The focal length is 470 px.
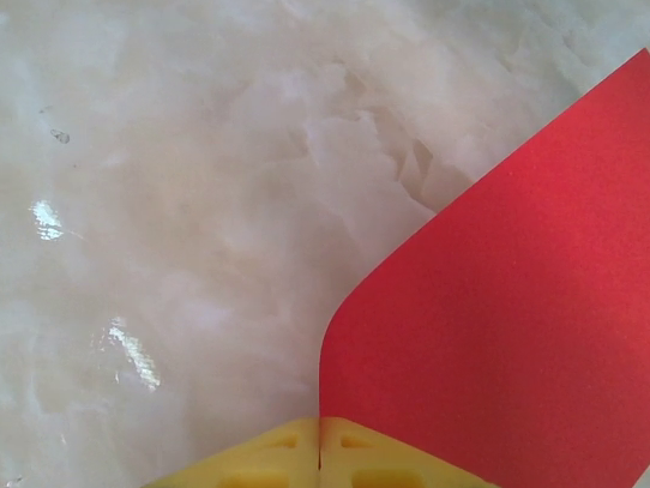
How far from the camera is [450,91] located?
0.193 m

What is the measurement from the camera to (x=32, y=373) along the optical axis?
0.115m

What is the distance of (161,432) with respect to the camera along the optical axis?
0.119 m

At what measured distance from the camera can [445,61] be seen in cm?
19.8

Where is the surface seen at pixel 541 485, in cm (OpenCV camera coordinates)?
(6.7, 7.5, 14.3)

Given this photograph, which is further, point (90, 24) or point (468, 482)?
point (90, 24)

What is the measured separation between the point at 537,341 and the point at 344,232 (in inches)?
2.93

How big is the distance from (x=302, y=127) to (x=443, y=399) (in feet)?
0.330

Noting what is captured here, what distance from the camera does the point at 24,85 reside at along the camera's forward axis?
0.140 metres

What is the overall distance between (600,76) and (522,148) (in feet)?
0.247

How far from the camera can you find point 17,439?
109 millimetres

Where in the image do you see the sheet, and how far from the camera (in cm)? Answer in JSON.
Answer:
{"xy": [535, 343], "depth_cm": 15.6}

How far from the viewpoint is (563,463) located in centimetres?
14.7

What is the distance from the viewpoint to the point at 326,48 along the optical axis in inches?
7.10

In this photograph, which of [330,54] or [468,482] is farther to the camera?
[330,54]

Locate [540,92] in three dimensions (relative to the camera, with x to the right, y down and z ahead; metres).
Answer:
(0.094, -0.066, 0.209)

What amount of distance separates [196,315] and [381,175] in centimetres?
8.0

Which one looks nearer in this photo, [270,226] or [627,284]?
[270,226]
